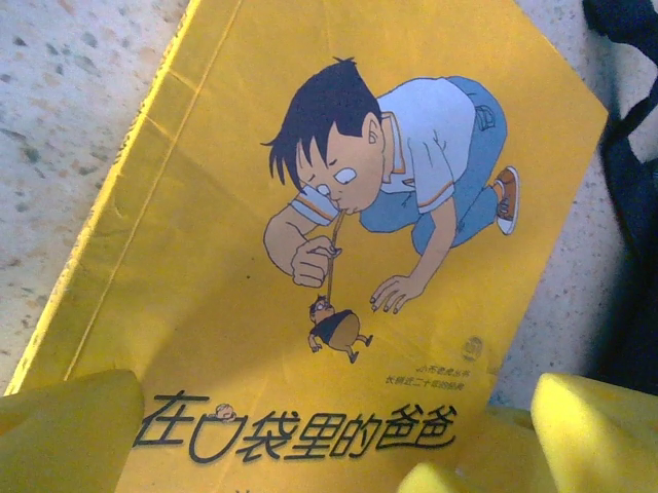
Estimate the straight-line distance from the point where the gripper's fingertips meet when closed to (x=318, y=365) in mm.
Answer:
23

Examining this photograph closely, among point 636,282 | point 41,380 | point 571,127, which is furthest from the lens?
point 636,282

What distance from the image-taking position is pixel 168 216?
90mm

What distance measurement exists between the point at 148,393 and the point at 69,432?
0.024m

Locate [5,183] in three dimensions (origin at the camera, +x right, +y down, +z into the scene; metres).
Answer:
(-0.069, -0.013, 0.084)

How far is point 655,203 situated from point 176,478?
25.2 cm

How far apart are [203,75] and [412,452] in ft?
0.448

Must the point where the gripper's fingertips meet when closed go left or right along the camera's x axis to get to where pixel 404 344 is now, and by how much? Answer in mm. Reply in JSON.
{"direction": "right", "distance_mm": 23}

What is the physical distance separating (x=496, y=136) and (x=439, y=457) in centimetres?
11.8

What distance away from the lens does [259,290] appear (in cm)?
10.3

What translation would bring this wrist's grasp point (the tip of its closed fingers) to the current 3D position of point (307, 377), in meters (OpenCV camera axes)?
(-0.007, 0.004, 0.022)

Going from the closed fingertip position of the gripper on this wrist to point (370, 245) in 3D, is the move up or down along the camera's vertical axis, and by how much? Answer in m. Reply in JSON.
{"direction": "up", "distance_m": 0.034}

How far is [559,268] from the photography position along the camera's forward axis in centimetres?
19.0

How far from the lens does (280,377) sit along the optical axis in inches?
4.35

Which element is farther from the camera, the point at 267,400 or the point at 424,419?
the point at 424,419

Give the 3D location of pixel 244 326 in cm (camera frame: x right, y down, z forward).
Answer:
(-2.2, 2.1, 10.3)

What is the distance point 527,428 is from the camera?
144 mm

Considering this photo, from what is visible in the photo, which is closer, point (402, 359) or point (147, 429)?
point (147, 429)

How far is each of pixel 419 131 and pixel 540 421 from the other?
8.2 centimetres

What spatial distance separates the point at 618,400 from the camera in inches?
2.93

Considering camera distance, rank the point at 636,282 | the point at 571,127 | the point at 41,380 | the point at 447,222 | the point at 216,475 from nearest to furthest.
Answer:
the point at 41,380 < the point at 216,475 < the point at 447,222 < the point at 571,127 < the point at 636,282

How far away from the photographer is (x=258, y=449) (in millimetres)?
112

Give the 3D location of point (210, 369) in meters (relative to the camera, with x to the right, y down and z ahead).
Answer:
(-0.030, 0.031, 0.101)

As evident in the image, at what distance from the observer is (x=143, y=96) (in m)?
0.094

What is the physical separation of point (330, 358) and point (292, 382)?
0.013m

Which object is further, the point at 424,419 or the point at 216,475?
the point at 424,419

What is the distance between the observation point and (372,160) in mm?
112
